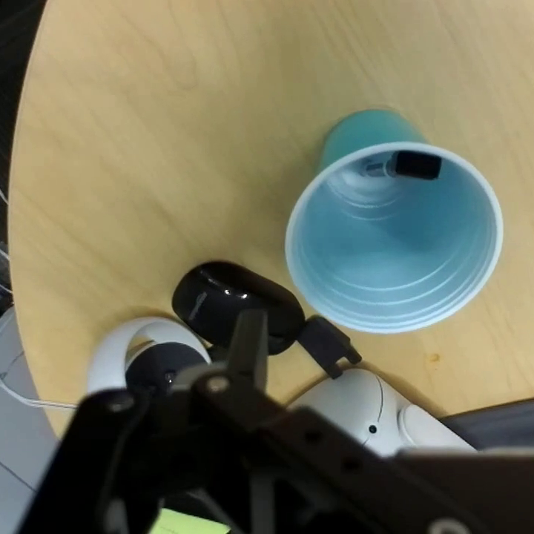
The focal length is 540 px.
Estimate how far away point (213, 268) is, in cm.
35.9
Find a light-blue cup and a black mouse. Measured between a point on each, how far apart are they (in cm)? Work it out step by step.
Light-blue cup: at (391, 234), depth ≈ 31.3 cm
Black mouse: at (220, 290), depth ≈ 34.9 cm
Difference across the image ≈ 11.0 cm
Depth difference = 34.9 - 31.3 = 3.6 cm
Total distance = √(difference across the image² + depth difference²) = √(11.0² + 3.6²) = 11.6 cm
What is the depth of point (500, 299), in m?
0.39
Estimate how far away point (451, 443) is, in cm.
38.1
